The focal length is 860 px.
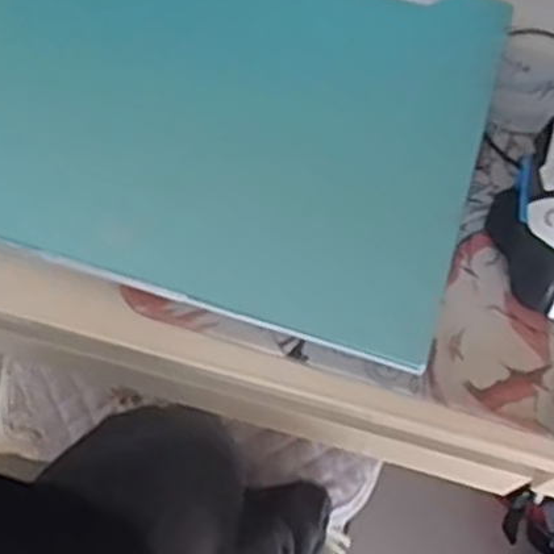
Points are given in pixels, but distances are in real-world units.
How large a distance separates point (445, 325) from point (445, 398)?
42mm

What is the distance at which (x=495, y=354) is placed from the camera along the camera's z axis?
487 millimetres

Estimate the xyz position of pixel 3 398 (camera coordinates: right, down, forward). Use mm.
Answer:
(-265, 117, 831)

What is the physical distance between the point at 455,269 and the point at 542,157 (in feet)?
0.264

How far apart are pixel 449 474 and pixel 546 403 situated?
12.8 centimetres

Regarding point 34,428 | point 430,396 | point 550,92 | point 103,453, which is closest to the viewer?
point 430,396

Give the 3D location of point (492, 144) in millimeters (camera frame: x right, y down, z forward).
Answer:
(134, -83, 535)

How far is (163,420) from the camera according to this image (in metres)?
0.737

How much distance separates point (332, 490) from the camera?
2.642 ft

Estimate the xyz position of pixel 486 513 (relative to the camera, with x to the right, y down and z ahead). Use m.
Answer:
(0.272, 0.307, 1.160)

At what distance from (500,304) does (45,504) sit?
1.152 ft

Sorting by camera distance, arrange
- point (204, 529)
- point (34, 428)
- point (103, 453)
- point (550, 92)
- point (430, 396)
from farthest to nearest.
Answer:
point (34, 428), point (103, 453), point (204, 529), point (550, 92), point (430, 396)

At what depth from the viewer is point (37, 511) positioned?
611 millimetres

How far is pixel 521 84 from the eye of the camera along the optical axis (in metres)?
0.556

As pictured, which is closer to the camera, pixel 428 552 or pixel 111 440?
pixel 111 440

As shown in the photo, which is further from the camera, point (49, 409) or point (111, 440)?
point (49, 409)

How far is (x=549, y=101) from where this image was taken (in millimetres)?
551

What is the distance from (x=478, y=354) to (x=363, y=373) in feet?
0.213

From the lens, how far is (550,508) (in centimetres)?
98.9

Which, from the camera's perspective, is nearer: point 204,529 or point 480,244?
point 480,244

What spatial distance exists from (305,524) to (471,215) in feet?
1.065

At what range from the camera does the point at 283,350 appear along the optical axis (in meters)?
0.484

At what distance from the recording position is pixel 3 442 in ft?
2.641
